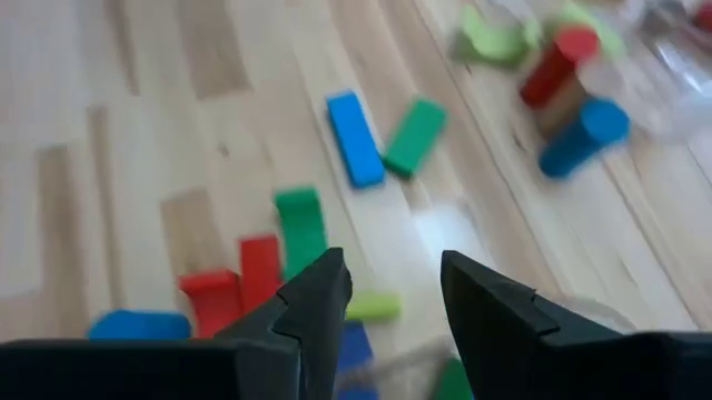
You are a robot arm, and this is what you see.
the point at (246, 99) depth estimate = 29.7 centimetres
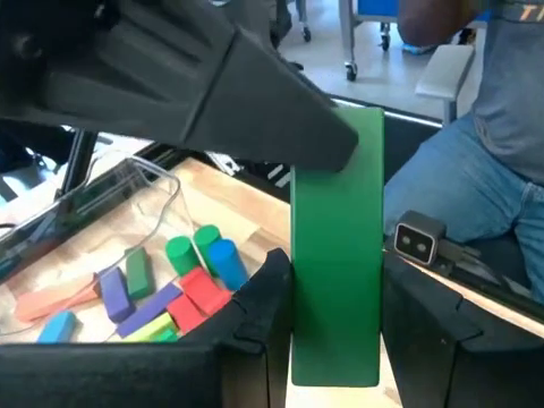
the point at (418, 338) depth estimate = 7.1 centimetres
